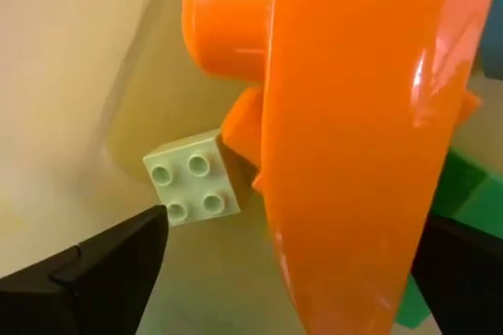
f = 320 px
- sideways offset of the orange block at x=358, y=129 from fingertips: 0.4 inches to the right.
- the orange block at x=358, y=129 vertical displacement from gripper boresight, wrist camera: 1.6 inches up.
- the orange block at x=358, y=129 depth (from camera): 2.5 inches.
